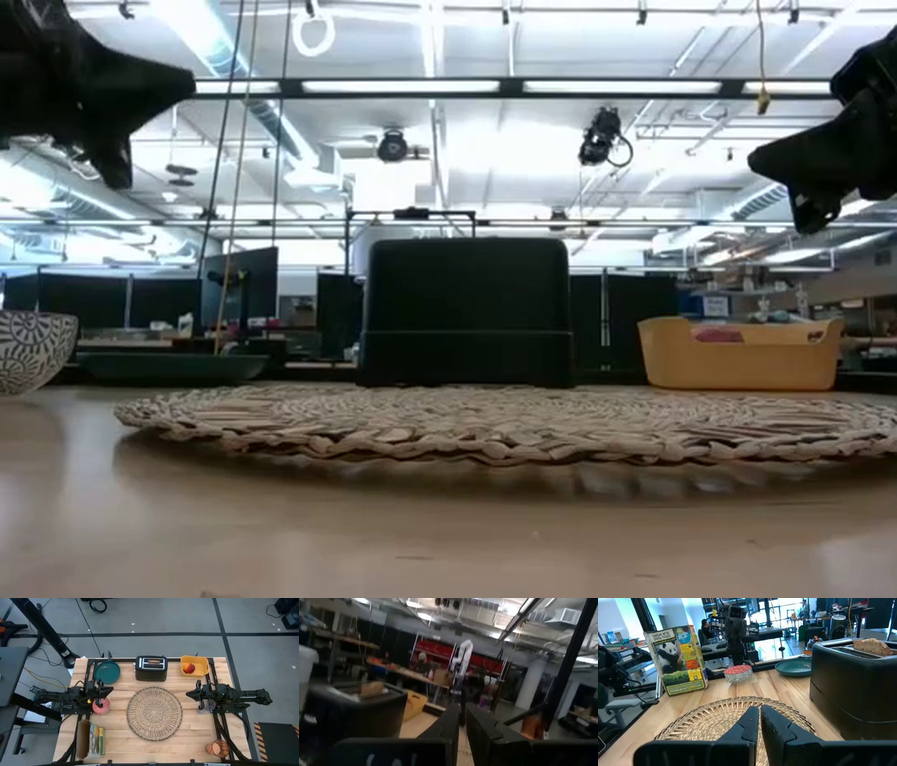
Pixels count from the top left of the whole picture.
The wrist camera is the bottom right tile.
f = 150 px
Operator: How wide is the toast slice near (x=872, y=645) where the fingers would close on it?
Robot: About 2.6 centimeters.
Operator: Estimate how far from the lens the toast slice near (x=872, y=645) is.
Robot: About 27.0 centimeters.
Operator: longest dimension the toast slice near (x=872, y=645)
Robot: About 7.3 centimeters.
